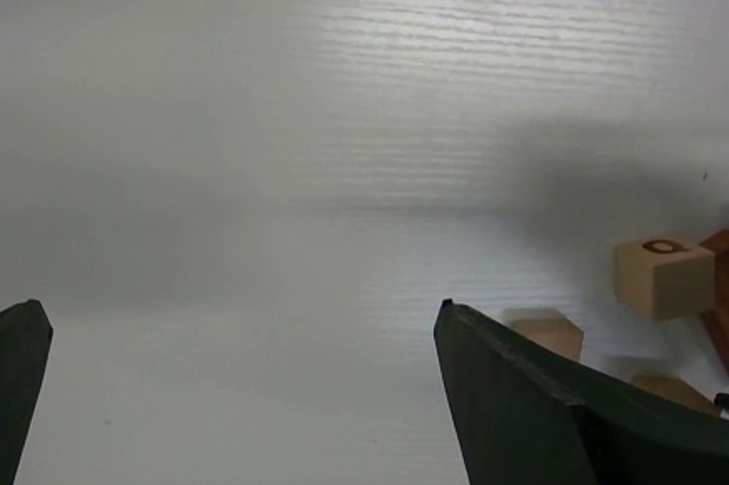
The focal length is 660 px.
From the middle of the image, which direction, right or left, should a sideways sweep go so that it reaches the border having never met the tan block at pixel 556,334?
Options: right | left
left
To blur out the smaller cube at pixel 664,274 for privacy, which half of the image can stay sharp, right or left?
Options: left | right
left
